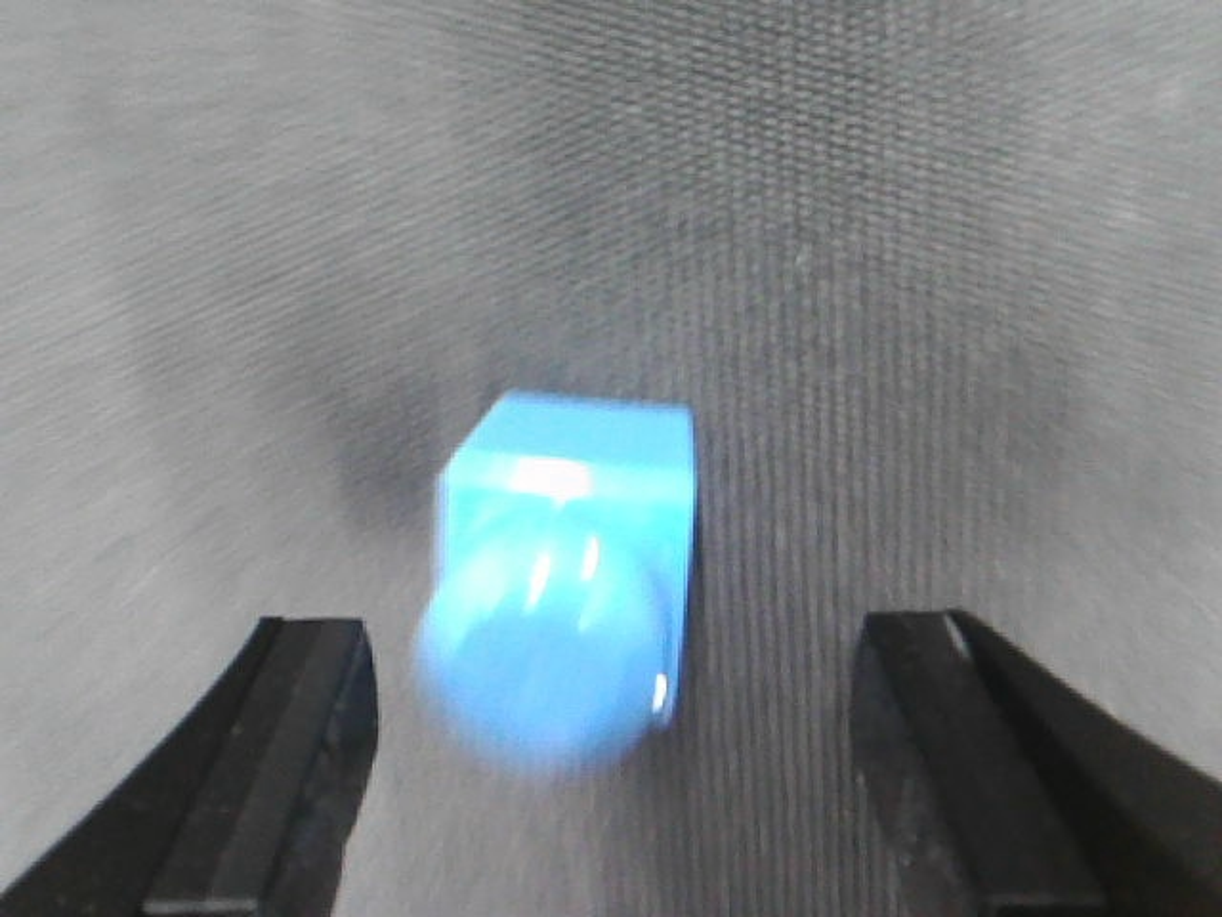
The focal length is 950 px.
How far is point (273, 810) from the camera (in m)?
0.079
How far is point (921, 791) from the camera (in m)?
0.085
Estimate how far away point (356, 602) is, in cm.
15.8
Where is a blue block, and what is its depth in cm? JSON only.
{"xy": [548, 640], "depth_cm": 10.4}
